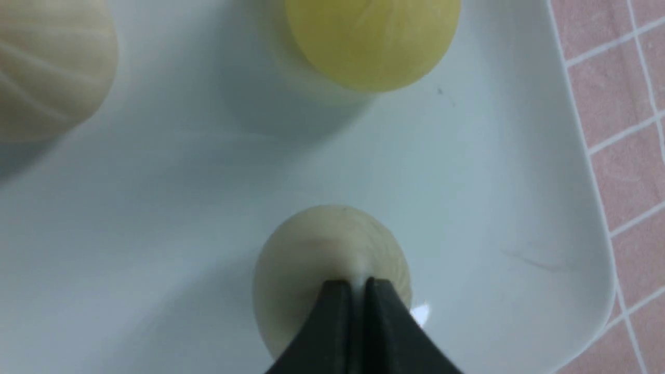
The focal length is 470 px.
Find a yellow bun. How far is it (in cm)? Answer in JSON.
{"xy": [371, 41], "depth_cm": 13.4}
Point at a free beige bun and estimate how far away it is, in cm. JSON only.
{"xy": [47, 68], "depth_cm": 10.4}
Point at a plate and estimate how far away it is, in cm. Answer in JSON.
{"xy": [519, 218], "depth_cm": 19.5}
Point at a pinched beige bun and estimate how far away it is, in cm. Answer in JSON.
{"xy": [332, 244], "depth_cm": 12.3}
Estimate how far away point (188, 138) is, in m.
0.15
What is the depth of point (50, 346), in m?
0.14
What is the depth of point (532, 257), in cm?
19.7
